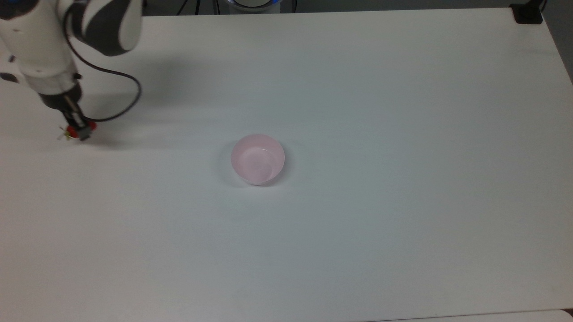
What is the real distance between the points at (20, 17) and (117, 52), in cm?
14.3
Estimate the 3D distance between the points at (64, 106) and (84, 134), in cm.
8.7
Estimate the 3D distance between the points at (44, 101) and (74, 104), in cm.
4.9
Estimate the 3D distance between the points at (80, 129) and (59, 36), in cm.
20.4
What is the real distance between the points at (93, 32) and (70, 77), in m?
0.107
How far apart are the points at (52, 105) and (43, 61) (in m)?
0.126
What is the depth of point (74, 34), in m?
0.661
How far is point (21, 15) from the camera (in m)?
0.564
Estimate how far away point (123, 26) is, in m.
0.640
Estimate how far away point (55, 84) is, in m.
0.683
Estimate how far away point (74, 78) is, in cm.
70.9
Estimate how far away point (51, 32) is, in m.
0.608
